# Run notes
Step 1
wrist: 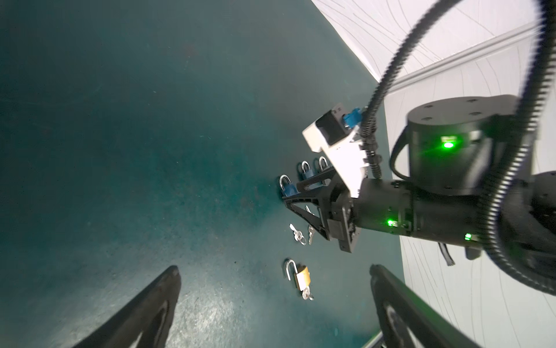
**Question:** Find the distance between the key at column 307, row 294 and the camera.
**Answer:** Approx. 309 mm

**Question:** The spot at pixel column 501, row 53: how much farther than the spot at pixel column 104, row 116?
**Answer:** Approx. 410 mm

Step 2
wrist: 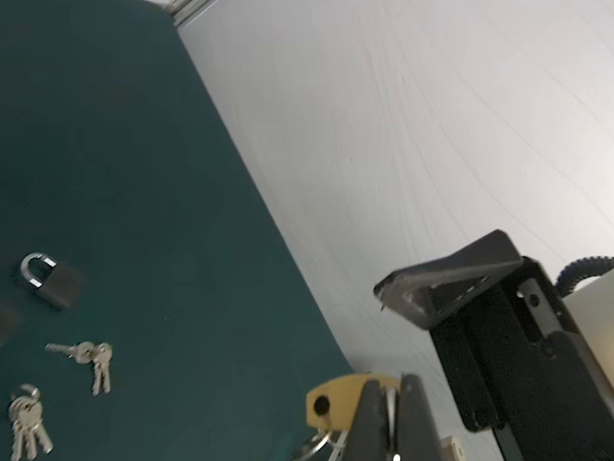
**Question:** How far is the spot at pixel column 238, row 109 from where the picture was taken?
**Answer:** Approx. 824 mm

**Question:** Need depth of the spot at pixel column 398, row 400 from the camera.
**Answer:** Approx. 88 mm

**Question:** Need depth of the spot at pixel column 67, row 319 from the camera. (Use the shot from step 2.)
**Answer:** Approx. 433 mm

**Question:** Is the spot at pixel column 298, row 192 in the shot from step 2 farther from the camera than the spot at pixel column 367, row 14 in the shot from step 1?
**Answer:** Yes

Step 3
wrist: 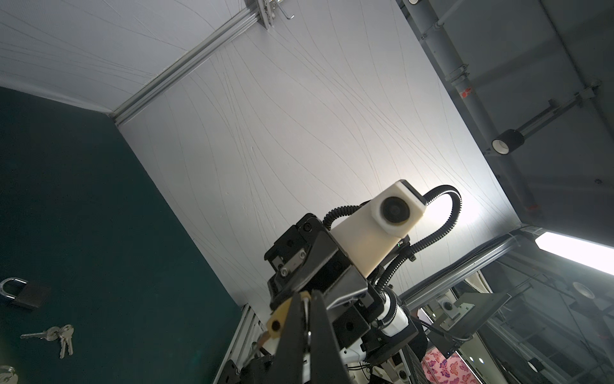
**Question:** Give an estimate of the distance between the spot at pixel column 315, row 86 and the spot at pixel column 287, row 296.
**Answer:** Approx. 662 mm

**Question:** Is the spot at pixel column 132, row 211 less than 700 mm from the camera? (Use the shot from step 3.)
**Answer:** Yes

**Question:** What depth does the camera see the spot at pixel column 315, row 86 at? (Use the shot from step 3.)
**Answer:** Approx. 703 mm

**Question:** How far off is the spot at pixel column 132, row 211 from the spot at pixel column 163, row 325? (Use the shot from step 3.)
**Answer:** Approx. 271 mm

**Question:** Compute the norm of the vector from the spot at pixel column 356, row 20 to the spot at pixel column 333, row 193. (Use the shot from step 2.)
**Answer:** Approx. 289 mm

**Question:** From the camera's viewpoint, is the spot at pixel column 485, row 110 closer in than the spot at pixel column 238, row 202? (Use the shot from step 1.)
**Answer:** Yes

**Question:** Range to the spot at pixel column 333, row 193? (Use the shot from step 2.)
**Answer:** Approx. 779 mm

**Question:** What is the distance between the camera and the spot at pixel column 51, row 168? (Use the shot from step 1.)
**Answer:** Approx. 146 mm

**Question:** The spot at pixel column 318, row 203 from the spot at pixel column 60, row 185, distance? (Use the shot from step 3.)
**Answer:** Approx. 614 mm

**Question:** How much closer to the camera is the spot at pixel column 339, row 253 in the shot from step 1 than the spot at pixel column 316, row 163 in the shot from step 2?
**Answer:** 387 mm

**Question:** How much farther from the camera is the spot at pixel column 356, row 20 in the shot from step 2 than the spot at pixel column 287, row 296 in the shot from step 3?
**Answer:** 536 mm

